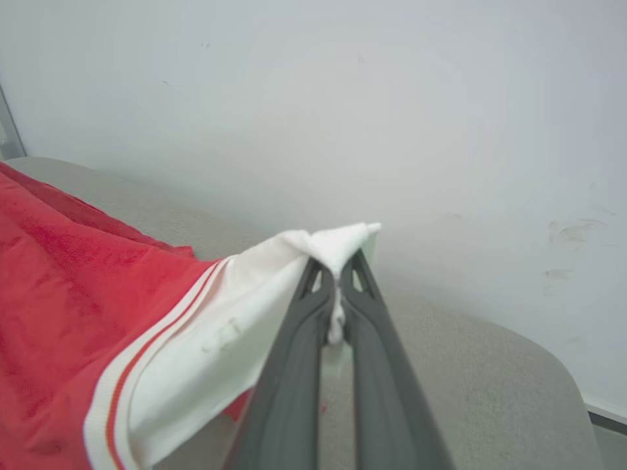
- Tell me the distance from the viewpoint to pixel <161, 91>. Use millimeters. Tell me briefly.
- Pixel <161, 91> lies at roughly 687 mm from the camera.
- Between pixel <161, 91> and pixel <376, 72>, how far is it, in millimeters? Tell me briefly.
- The distance of pixel <376, 72> from pixel <161, 91> is about 459 mm.
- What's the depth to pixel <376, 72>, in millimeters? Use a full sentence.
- From the viewpoint of this photo, pixel <376, 72> is 513 mm away.
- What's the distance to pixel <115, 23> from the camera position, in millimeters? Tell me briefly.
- The camera depth at pixel <115, 23> is 652 mm.
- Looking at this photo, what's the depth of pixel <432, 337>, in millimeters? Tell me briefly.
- The camera's distance to pixel <432, 337> comes out to 422 mm.
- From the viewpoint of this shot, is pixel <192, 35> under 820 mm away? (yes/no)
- Yes.
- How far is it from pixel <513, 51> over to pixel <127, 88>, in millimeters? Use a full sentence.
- Pixel <127, 88> lies at a distance from pixel <513, 51> of about 755 mm.
